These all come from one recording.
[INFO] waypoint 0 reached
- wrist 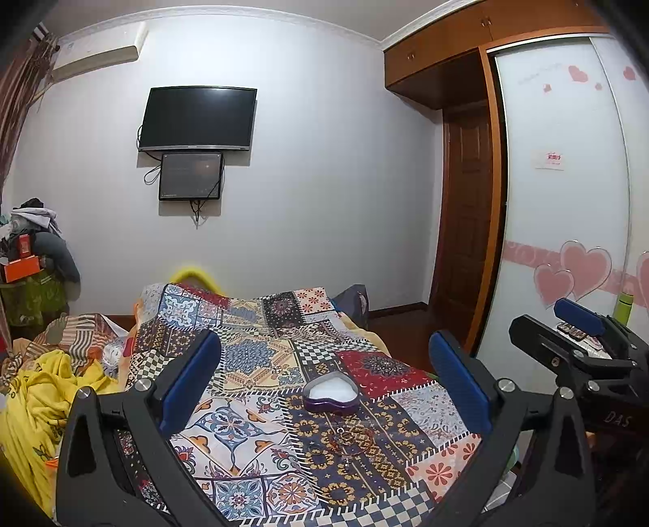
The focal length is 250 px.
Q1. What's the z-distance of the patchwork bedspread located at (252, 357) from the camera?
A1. Around 525 mm

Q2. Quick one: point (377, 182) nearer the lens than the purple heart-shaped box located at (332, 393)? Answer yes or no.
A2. No

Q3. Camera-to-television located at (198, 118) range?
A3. Around 1199 mm

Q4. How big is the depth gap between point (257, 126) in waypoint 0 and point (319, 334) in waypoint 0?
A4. Around 592 mm

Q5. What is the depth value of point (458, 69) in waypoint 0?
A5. Around 1154 mm

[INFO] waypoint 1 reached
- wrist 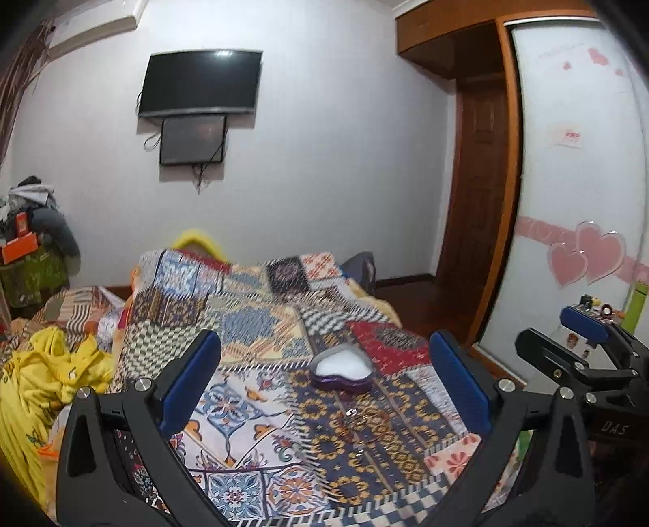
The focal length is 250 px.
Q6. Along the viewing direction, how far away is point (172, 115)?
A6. Around 1059 mm

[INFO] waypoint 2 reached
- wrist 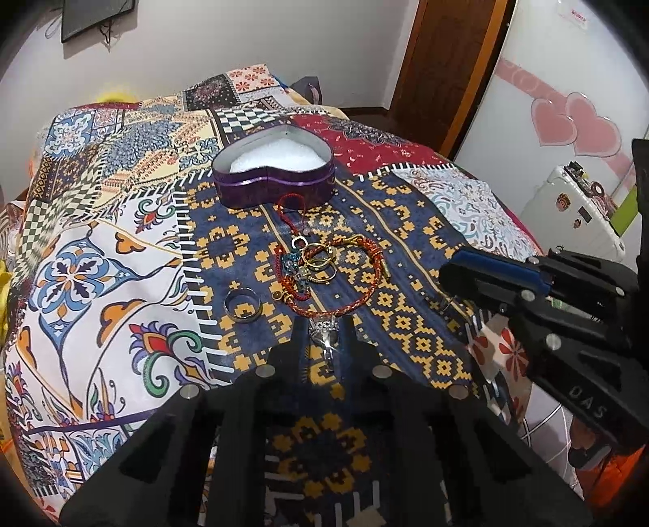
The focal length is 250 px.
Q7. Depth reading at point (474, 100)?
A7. Around 778 mm

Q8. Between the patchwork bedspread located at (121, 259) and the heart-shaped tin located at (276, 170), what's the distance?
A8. Around 142 mm

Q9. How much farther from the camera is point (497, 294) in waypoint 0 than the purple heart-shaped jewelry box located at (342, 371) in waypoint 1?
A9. 717 mm

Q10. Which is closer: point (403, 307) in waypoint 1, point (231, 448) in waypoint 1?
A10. Point (231, 448) in waypoint 1

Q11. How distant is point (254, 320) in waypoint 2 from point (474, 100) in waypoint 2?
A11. Around 1205 mm

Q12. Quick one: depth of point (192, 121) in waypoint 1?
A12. Around 1114 mm

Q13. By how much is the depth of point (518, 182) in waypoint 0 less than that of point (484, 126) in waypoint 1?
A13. 615 mm

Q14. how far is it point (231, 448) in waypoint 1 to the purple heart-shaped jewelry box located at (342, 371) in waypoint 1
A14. Around 213 mm

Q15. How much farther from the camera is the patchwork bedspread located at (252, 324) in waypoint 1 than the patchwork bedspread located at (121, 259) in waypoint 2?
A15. 350 mm

